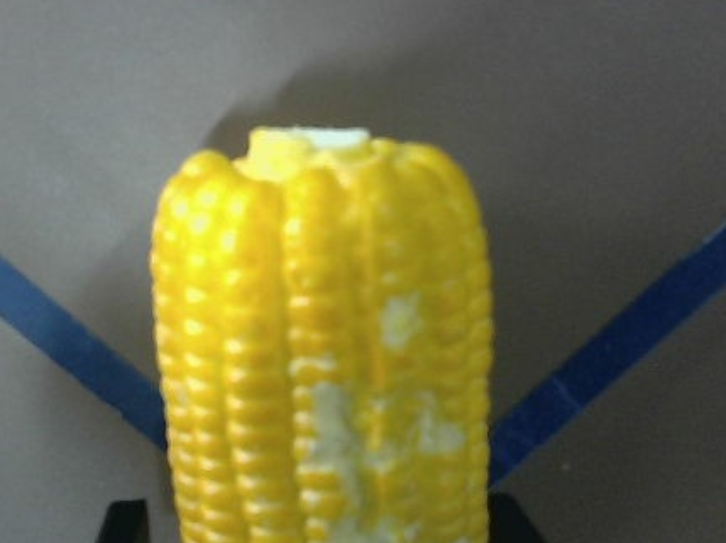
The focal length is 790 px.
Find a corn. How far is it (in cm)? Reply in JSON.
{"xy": [322, 273], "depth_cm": 11.2}
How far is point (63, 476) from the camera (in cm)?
19.0
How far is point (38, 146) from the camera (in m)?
0.17
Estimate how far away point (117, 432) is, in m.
0.18
